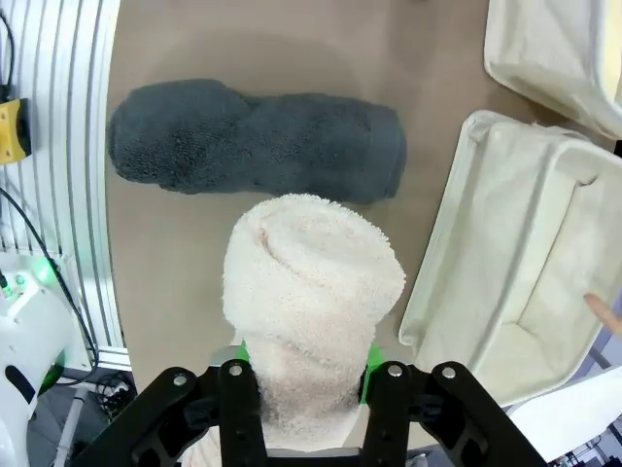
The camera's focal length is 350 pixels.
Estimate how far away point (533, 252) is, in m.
0.39
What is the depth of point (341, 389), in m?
0.11
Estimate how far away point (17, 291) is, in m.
0.40
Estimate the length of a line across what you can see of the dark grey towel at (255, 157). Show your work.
True size ≈ 6.2 cm
Edge pixels: (254, 191), (259, 97)
Size in the image = √((259 - 254)² + (191 - 97)²) = 94 px
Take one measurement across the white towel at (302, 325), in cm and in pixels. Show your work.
True size ≈ 5.4 cm
Edge pixels: (223, 297), (368, 349)
Size in the image = √((368 - 223)² + (349 - 297)²) = 154 px
